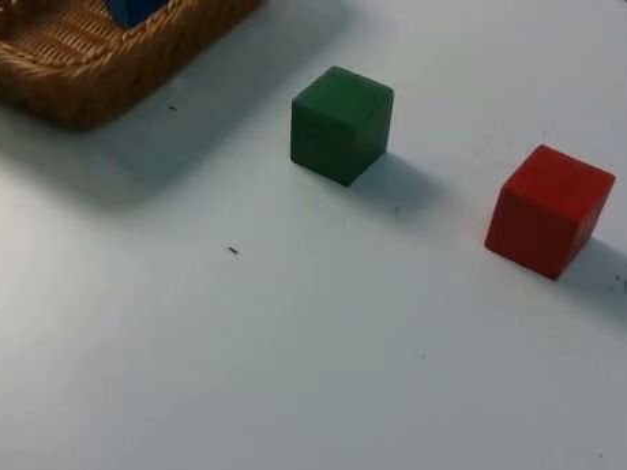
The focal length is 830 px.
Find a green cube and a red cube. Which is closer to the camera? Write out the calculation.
Green cube: pixel (341, 124), depth ~ 53.7 cm
Red cube: pixel (547, 210), depth ~ 48.2 cm
Comparison: 48.2 < 53.7
Closer: red cube
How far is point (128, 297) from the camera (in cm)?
52.0
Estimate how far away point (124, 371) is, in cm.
48.4
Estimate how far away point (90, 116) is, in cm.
60.4
